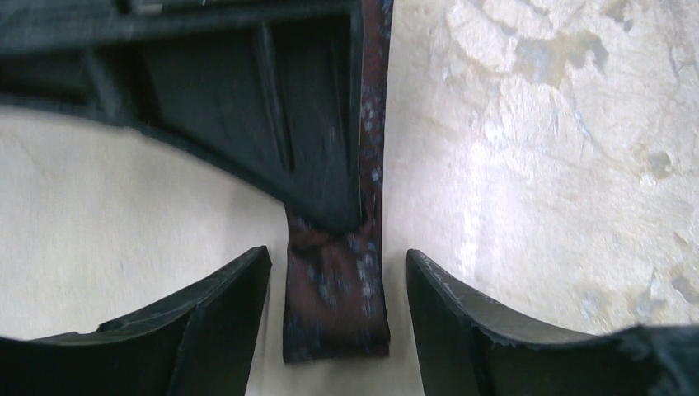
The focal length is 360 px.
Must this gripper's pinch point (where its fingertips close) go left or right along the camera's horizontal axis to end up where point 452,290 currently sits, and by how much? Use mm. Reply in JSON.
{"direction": "right", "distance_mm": 34}

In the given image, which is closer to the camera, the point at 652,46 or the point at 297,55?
the point at 297,55

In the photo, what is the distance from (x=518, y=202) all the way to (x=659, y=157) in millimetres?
75

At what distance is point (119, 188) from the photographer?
0.156m

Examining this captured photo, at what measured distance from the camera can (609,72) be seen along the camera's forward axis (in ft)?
0.574

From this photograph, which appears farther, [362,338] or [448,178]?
[448,178]

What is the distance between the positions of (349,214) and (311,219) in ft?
0.044

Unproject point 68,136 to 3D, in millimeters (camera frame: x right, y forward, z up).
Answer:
(-130, 160, 28)

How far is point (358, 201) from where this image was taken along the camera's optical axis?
129 mm

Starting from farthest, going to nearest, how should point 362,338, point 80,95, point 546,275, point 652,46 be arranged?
point 652,46, point 546,275, point 362,338, point 80,95

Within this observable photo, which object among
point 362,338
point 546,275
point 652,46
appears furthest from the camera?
point 652,46

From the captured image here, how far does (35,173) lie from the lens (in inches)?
6.15

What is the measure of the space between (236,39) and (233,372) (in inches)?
3.68

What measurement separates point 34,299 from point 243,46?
14.5 centimetres

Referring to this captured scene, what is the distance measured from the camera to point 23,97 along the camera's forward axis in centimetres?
7.5

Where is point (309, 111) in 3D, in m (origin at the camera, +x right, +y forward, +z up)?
(-0.013, 0.106, 0.026)

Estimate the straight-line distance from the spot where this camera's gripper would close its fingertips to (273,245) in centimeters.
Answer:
2.9

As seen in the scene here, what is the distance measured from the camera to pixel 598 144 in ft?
0.553

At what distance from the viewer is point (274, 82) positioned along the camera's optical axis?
0.096 m

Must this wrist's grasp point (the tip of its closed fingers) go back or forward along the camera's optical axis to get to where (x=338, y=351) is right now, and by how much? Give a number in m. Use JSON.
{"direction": "back", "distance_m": 0.022}

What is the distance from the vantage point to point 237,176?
0.110 meters

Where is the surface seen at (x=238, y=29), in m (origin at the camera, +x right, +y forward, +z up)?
(-0.028, 0.087, 0.042)

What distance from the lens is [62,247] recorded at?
5.95 inches

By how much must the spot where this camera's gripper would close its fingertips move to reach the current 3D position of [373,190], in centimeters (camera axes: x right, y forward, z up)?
(1.5, -0.7, 2.8)

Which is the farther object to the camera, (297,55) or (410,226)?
(410,226)

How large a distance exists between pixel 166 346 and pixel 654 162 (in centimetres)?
21.1

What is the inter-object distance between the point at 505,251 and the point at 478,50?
9.8 centimetres
